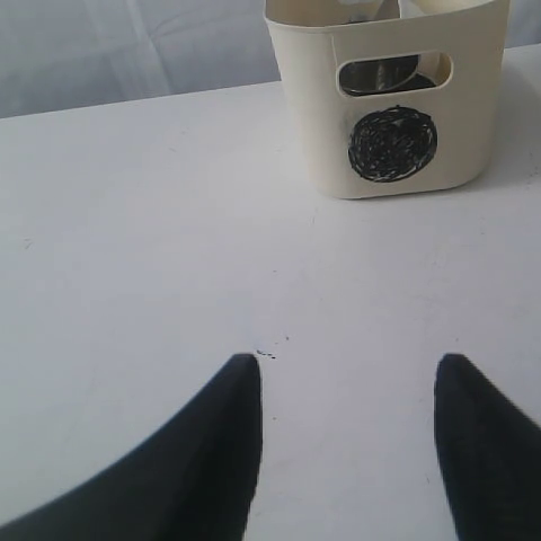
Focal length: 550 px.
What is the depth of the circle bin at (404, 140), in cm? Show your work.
True span ≈ 14.3 cm
Edges: (287, 99), (496, 99)
Span in pixels = 496 − 287 = 209 px
Depth = focal length × true span ÷ span in pixels = 550 × 14.3 ÷ 209 = 37.6 cm
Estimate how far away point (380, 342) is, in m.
0.32
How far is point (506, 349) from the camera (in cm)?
30.2
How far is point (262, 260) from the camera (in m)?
0.39
